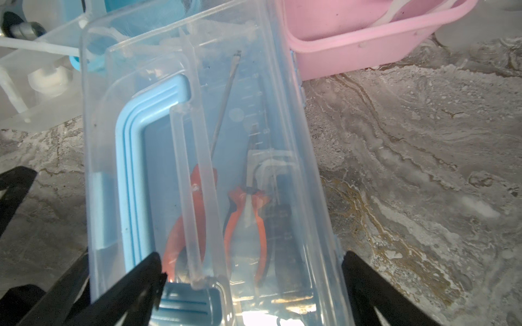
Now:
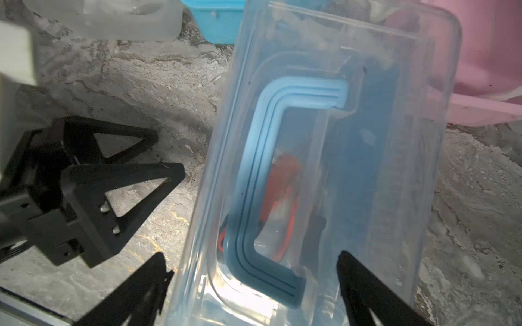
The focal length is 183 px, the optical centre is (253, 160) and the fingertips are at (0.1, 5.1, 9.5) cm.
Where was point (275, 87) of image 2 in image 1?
[124, 116]
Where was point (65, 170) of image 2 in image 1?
out of view
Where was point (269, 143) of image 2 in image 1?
[136, 168]
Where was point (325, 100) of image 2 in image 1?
[169, 102]
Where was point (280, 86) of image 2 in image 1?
[128, 112]
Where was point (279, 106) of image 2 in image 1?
[133, 130]
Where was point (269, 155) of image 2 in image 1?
[139, 179]
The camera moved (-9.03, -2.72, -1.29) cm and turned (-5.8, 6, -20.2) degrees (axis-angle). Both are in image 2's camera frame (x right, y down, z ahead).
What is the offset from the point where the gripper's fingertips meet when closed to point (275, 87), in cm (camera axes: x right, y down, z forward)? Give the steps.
In image 1: (124, 116)
Lens distortion: small
Corrected for the turn = (124, 116) rotated by (5.8, -6, 20.2) degrees = (117, 40)
Shift in x = 117 − 275 = -158 px
Pixels from centre = 117 − 253 = -136 px
Depth = (focal length × move right − pixels from centre × move ahead) ÷ shift = (183 × (-9.03) − (-136) × (-1.29)) ÷ (-158) = (-1652.49 − 175.44) ÷ (-158) = -1827.93 ÷ (-158) = 11.6 cm
Right of the camera ≈ 1.4 cm
Down from the camera ≈ -4.3 cm
From the fingertips = (right, down, depth) − fingertips = (1.4, -4.3, 11.6) − (0.1, 5.1, 9.5) = (1.3, -9.4, 2.1) cm
Would closing now pinch that exact spot? no
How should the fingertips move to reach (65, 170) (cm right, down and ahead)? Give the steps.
In image 1: out of view, so can't triangulate
Estimated depth ≈ 11.9 cm
Right of the camera = (x − centre x) × depth ÷ focal length = (65 − 253) × 11.9 ÷ 183 = -12.2 cm
Down from the camera = (y − centre y) × depth ÷ focal length = (170 − 160) × 11.9 ÷ 183 = 0.7 cm
From the fingertips = (right, down, depth) − fingertips = (-12.2, 0.7, 11.9) − (0.1, 5.1, 9.5) = (-12.3, -4.4, 2.4) cm
Would closing now pinch that exact spot? no
